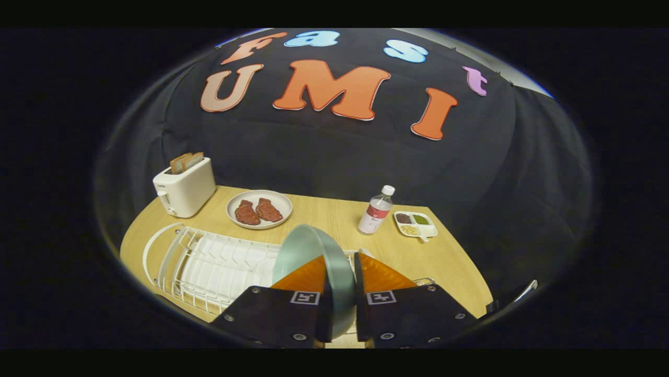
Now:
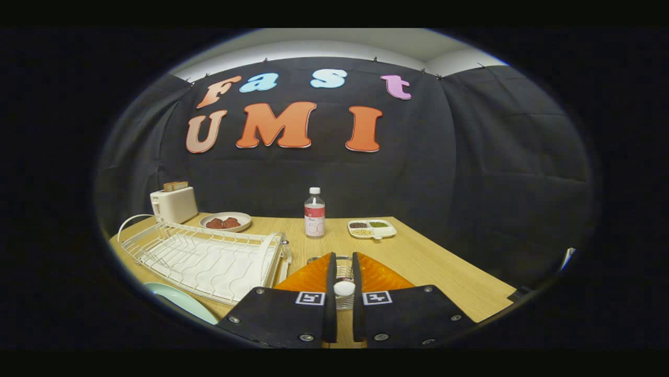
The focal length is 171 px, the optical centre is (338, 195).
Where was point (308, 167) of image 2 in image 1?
[361, 143]
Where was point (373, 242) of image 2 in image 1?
[418, 242]
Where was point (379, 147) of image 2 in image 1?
[442, 136]
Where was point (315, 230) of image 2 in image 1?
[372, 228]
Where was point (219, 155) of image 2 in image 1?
[245, 116]
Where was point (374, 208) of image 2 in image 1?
[413, 196]
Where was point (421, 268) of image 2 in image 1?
[452, 274]
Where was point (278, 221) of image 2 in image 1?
[319, 204]
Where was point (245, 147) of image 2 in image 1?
[285, 109]
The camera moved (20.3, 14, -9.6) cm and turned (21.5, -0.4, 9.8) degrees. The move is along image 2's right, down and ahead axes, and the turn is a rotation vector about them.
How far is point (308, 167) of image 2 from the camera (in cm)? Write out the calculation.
In image 1: (361, 143)
Lens distortion: too large to triangulate
Depth by eye ≈ 71.2 cm
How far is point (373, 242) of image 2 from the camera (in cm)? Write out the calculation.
In image 1: (418, 242)
Lens distortion: too large to triangulate
Depth by eye ≈ 49.1 cm
